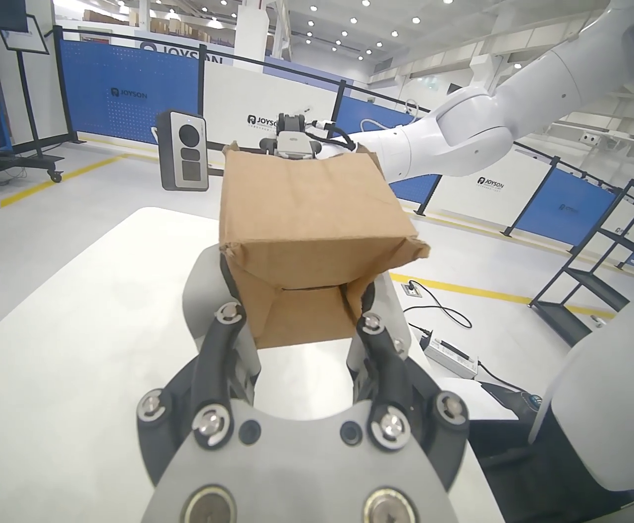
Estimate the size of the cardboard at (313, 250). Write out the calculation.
Physical size ≈ 8.0 cm
Edges: (220, 244), (417, 258)
Apparent size = sqrt((417 - 220)^2 + (258 - 244)^2) = 197 px
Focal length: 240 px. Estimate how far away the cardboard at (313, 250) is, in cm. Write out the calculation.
Distance = focal length * physical size / apparent size = 240 * 8.0 / 197 = 9.7 cm
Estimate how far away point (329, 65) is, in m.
5.38
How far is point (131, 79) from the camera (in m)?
2.29
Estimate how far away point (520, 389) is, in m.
1.15
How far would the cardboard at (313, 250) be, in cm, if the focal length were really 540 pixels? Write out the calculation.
Distance = focal length * physical size / apparent size = 540 * 8.0 / 197 = 21.9 cm
